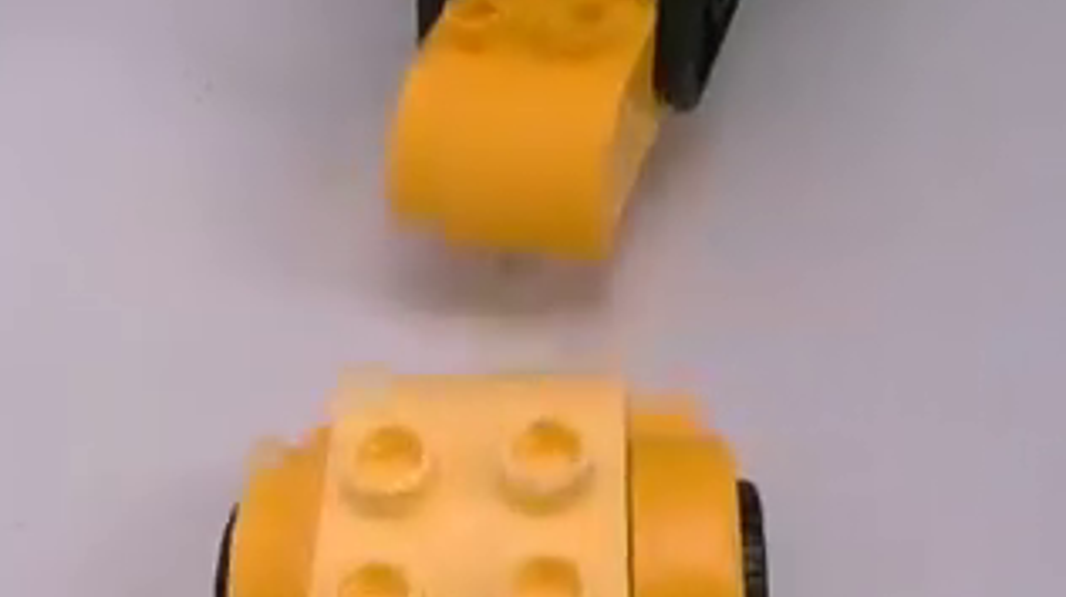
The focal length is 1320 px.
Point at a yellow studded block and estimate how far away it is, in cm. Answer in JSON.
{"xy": [524, 119], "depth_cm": 17.6}
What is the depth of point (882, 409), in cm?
18.4
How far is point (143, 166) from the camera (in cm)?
22.9
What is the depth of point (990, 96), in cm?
22.2
